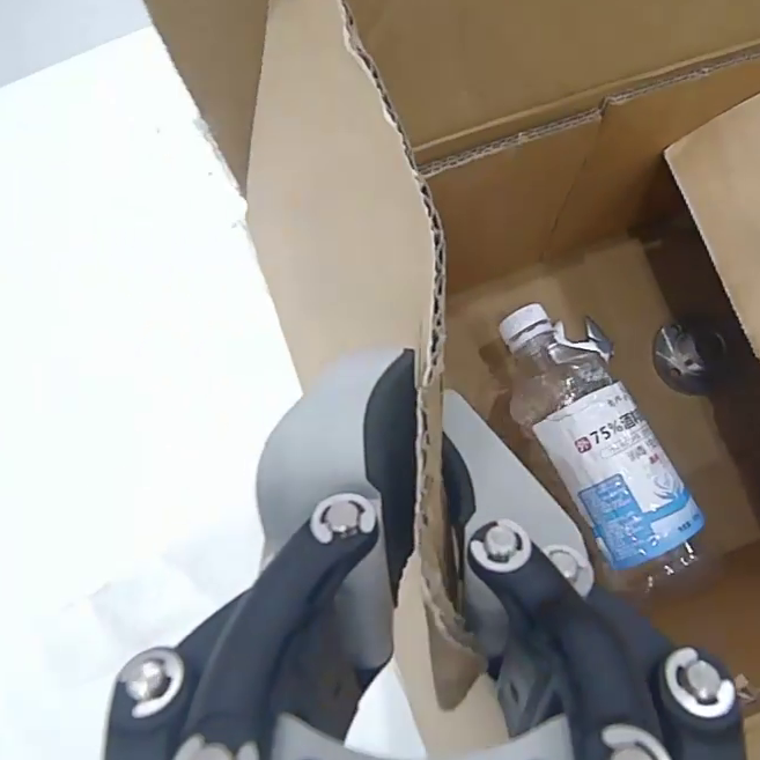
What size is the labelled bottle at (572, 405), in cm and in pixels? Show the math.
Real span ≈ 17.5 cm
Edges: (515, 310), (675, 578)
Span in pixels = √((675 − 515)² + (578 − 310)²) = 312 px
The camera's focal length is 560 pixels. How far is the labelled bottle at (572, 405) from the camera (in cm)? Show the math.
Distance from the camera = focal length × real span / span in pixels = 560 × 17.5 / 312 = 31.4 cm
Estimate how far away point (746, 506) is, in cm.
35.2
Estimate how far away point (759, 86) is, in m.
0.25
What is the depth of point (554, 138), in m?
0.24
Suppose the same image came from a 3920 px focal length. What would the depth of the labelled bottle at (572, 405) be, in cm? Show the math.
Distance from the camera = focal length × real span / span in pixels = 3920 × 17.5 / 312 = 219.9 cm
